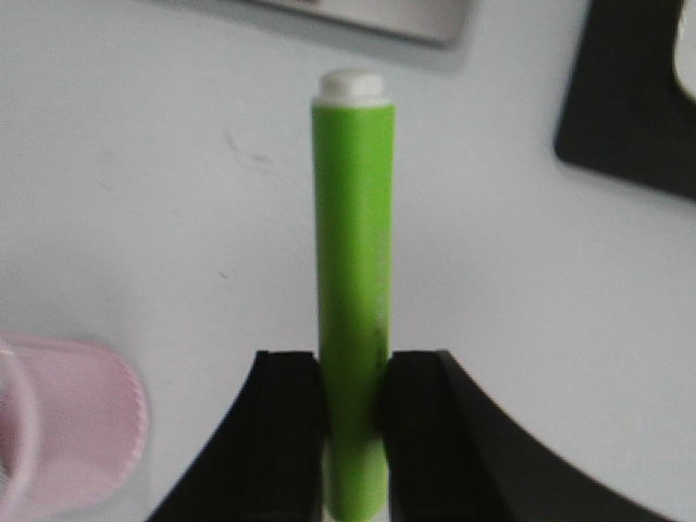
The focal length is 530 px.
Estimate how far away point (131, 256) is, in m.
0.290
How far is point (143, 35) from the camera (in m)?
0.318
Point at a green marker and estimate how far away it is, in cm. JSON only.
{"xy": [351, 109], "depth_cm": 8.5}
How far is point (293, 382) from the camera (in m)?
0.098
